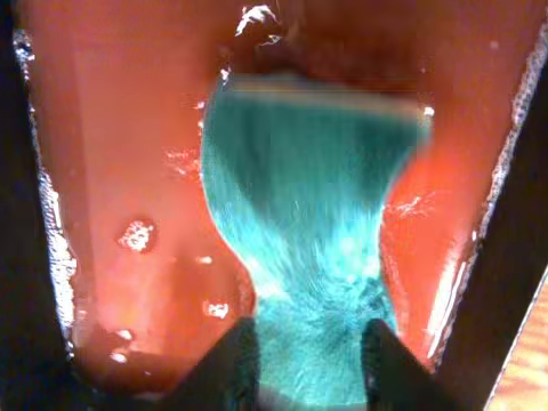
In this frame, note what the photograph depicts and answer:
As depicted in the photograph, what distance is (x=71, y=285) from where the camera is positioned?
175 millimetres

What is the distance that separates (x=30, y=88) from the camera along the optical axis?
0.139 metres

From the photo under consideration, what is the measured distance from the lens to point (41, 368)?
174mm

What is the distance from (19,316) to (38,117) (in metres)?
0.080

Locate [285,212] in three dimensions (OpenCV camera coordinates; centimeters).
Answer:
(0.4, 0.2, 10.5)

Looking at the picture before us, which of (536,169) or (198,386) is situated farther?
(536,169)

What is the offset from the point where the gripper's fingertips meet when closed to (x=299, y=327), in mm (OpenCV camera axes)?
(0, 4, 20)

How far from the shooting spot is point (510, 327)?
12.3 cm

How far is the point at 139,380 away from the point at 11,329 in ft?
0.222

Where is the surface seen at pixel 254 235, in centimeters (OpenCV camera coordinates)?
(-0.6, 0.9, 11.0)

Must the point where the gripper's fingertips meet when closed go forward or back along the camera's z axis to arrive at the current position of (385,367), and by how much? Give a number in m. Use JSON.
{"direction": "back", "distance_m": 0.028}

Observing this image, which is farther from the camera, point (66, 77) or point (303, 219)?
point (66, 77)

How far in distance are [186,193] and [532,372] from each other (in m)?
0.189

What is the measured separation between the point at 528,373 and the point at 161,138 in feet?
0.674

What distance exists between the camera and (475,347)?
14.4 centimetres

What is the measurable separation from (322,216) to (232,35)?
6.8cm

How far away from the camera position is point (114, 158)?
0.485 ft

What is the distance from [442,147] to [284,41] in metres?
0.067

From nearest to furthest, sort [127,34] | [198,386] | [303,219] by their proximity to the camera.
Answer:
[198,386]
[303,219]
[127,34]

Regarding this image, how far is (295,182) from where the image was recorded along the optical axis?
0.103 m

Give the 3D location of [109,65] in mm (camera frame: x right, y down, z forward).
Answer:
(-57, -49, 134)

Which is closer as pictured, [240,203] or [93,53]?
[240,203]

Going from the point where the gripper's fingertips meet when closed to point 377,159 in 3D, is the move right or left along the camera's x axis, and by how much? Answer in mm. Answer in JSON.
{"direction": "right", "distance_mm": 21}

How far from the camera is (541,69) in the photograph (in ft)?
0.381

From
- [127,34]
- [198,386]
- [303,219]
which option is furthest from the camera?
[127,34]

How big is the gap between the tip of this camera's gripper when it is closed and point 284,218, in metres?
0.032

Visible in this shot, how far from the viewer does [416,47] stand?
0.119 m
